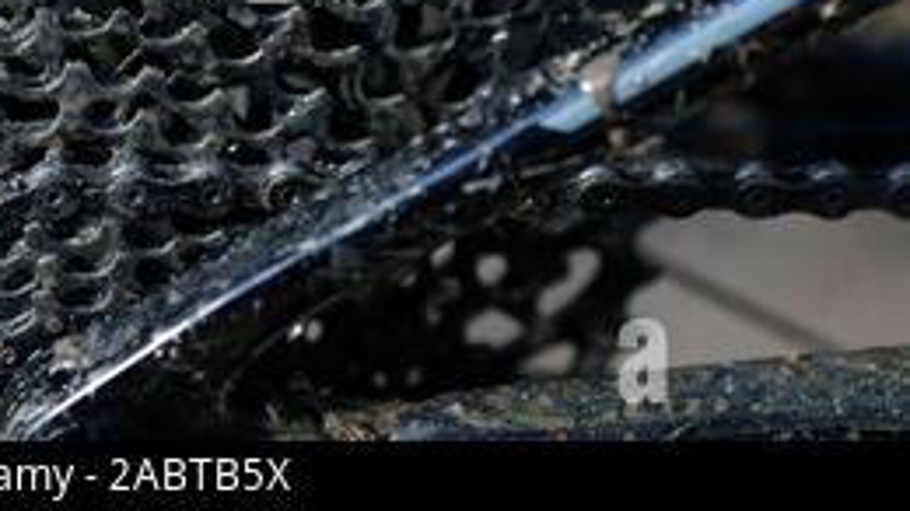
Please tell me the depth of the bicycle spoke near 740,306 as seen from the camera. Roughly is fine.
approximately 78 centimeters
